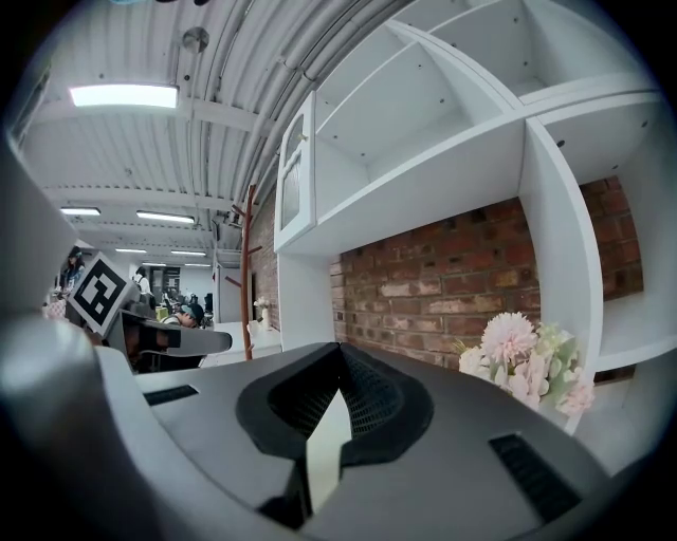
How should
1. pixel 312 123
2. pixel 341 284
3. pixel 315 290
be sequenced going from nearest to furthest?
pixel 312 123 → pixel 315 290 → pixel 341 284

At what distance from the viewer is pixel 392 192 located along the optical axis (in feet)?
0.83

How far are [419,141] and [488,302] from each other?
20.10 inches

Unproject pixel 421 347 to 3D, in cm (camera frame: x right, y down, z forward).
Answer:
(26.3, 26.1, 45.3)

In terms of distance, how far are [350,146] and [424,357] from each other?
747 millimetres

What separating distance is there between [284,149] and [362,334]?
3.010 ft

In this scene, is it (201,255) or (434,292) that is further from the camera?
(201,255)

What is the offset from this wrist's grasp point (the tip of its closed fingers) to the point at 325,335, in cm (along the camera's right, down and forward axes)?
(-5.7, 24.8, 55.6)

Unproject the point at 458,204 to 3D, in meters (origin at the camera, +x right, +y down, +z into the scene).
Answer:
(0.254, -0.133, 0.285)

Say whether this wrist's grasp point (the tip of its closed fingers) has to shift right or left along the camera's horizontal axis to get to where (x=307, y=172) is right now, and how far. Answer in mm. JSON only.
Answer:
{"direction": "left", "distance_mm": 82}

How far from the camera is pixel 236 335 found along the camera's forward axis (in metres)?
1.21

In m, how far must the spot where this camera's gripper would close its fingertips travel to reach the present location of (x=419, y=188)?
0.27

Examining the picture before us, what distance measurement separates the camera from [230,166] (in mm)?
1871

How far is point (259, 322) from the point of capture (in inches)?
71.65

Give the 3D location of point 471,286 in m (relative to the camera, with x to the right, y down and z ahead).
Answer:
(0.353, 0.055, 0.359)

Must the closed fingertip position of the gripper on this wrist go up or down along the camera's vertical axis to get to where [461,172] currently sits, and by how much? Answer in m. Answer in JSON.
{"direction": "up", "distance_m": 0.196}

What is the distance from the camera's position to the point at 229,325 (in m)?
1.58

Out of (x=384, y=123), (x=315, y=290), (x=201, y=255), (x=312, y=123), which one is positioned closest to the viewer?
(x=384, y=123)

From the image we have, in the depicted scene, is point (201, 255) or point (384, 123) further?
point (201, 255)

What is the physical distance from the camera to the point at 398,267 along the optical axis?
0.54 m

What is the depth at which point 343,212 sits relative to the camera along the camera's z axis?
324 mm

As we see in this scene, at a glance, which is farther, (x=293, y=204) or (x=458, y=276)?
(x=293, y=204)

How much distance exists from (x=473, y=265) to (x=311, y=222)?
0.44m

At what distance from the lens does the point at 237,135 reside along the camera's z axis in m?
1.41

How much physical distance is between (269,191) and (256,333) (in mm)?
1921

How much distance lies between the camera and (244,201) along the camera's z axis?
87.43 inches

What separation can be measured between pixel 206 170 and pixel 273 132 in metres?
1.64
